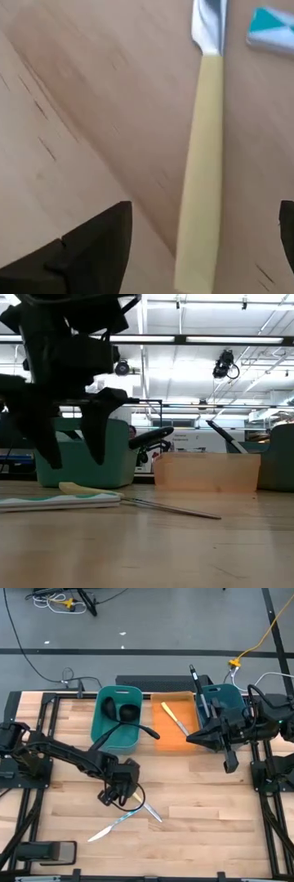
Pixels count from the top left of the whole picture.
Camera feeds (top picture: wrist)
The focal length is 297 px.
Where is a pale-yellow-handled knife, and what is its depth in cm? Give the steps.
Position in the image: (200, 181)
Opposite edges: (189, 146), (223, 148)
Size in the image = sqrt((223 - 189)**2 + (148 - 146)**2) = 34 px
Real size ~ 1.6 cm
Depth = focal length * real size / size in the image = 297 * 1.6 / 34 = 14.0 cm
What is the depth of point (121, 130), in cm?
15.1
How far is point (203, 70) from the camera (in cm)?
14.0
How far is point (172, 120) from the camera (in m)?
0.15
